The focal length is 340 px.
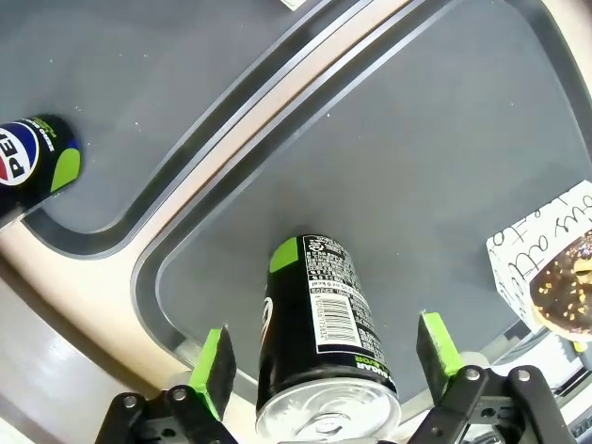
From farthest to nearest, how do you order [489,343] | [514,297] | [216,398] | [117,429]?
[489,343] → [514,297] → [216,398] → [117,429]

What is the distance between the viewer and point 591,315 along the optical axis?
138mm

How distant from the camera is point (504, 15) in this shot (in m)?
0.150

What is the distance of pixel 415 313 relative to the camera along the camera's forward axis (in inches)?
9.04

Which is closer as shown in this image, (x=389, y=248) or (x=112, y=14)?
(x=112, y=14)

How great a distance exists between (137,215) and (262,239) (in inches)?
3.07

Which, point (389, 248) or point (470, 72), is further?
point (389, 248)

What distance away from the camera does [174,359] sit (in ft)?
0.793

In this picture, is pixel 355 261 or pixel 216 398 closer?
pixel 216 398

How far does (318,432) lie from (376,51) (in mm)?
178

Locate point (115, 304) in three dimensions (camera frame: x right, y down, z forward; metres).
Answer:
(-0.133, 0.059, 0.220)

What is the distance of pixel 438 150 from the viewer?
0.184 metres

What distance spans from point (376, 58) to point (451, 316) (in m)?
0.189

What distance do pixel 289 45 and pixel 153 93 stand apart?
0.252 feet

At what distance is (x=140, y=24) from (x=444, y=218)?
0.213 m

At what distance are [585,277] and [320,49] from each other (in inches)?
8.23

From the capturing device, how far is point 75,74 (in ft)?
0.514

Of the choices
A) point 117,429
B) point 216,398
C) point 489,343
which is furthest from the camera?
point 489,343

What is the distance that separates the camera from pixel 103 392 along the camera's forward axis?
25.5 cm

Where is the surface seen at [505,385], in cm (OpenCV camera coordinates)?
(6.4, 4.9, 8.1)

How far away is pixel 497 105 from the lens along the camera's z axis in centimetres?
17.3

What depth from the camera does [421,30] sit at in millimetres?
157

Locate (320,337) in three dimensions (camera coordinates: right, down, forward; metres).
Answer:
(0.009, 0.041, 0.116)
